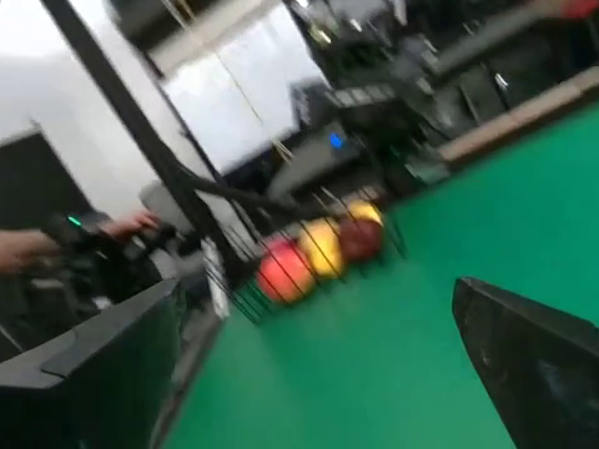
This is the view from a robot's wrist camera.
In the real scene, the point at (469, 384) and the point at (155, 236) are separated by 93.6 cm, point to point.
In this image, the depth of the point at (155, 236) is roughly 108.2 cm.
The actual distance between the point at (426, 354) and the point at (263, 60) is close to 329.0 cm.
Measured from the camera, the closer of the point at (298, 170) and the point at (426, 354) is the point at (426, 354).
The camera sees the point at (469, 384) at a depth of 30.8 cm.
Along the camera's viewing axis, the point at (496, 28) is 98.9 cm out.
